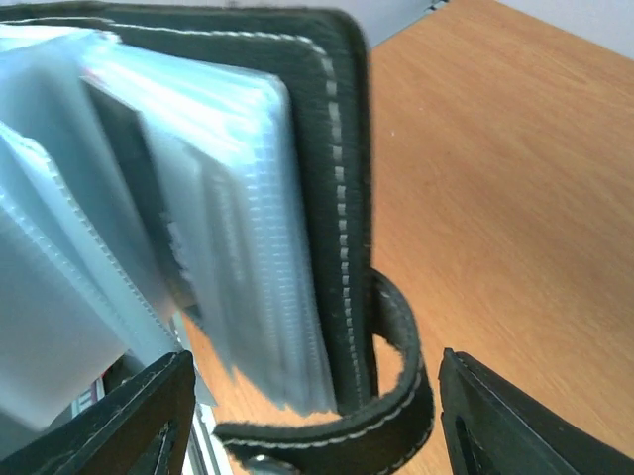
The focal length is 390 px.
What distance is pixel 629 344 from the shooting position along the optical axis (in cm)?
35.6

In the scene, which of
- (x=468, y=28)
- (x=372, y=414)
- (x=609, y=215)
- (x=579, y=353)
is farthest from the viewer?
(x=468, y=28)

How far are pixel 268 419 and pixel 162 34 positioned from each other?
0.42 m

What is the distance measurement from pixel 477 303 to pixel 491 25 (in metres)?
0.49

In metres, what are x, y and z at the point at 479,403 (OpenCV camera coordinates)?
(0.031, 0.032, 0.073)

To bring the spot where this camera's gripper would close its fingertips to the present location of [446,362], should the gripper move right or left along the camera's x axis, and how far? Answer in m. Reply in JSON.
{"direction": "right", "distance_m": 0.031}

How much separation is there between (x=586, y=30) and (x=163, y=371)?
0.72 m

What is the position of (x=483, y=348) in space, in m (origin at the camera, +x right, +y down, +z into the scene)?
(0.172, 0.116, 0.392)

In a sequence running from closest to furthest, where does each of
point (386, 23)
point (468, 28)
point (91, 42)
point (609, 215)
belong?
point (91, 42) → point (609, 215) → point (468, 28) → point (386, 23)

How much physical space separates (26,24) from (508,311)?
432 mm

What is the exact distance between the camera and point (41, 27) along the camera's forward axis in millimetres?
109

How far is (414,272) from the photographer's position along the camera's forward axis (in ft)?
1.50

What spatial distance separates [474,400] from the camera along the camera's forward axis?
75 mm

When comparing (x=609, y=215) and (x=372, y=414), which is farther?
(x=609, y=215)

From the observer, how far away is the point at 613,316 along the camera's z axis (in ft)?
1.22

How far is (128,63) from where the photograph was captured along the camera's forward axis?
0.09m

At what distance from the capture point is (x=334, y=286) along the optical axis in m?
0.09

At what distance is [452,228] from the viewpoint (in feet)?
1.54

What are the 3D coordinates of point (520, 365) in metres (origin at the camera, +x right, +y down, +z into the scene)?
(0.200, 0.127, 0.374)

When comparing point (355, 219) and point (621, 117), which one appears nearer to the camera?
point (355, 219)

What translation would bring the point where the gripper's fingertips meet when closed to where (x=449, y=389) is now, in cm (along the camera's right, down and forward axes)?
(3.1, 0.2, -0.6)

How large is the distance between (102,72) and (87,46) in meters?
0.01

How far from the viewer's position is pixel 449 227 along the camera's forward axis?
0.47m

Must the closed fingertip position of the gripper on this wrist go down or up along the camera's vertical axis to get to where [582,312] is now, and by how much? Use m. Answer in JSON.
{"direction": "down", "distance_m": 0.043}

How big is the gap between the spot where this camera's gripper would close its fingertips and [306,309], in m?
0.02

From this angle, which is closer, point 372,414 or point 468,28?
point 372,414

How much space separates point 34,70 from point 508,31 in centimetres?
70.6
